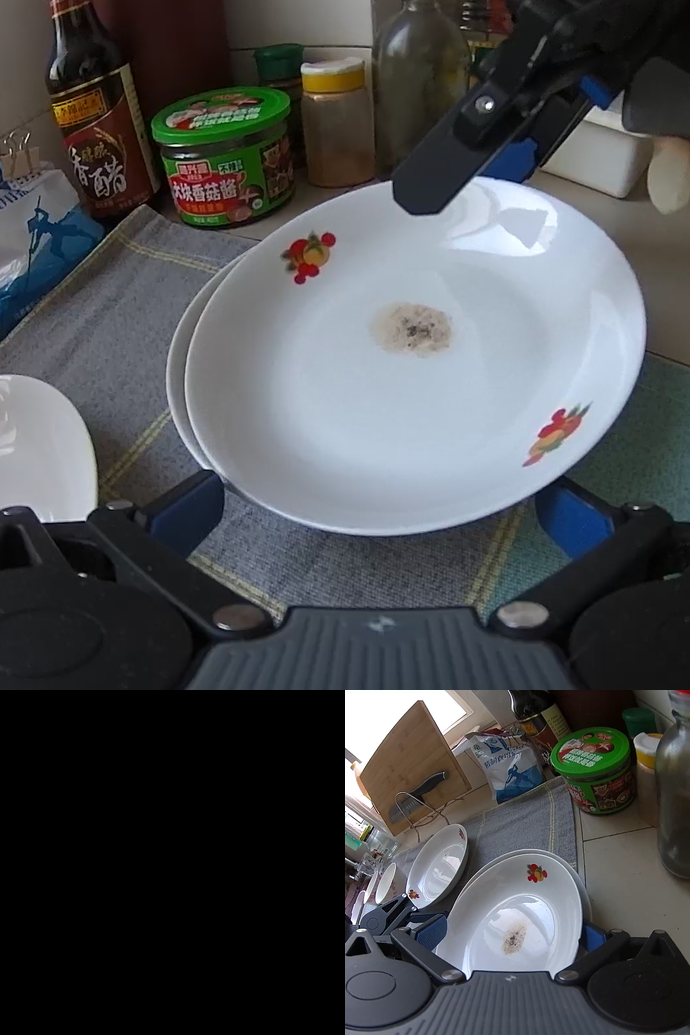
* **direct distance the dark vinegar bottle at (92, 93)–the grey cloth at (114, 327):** 0.175m
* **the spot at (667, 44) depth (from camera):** 0.128m
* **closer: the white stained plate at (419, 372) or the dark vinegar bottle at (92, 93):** the white stained plate
